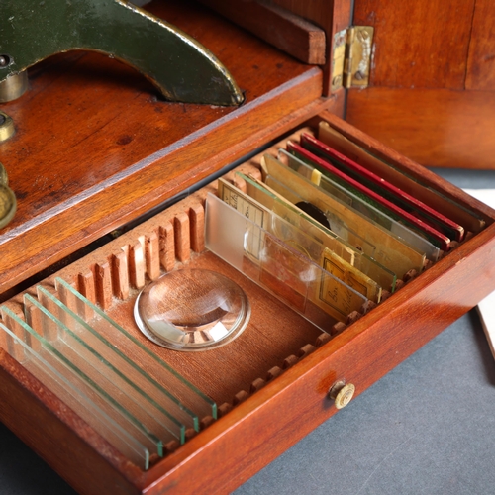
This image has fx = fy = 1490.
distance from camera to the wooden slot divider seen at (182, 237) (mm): 539
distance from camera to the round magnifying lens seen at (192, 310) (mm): 526
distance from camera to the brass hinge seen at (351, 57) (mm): 574
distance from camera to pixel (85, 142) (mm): 533
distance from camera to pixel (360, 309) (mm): 503
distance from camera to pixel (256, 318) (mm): 529
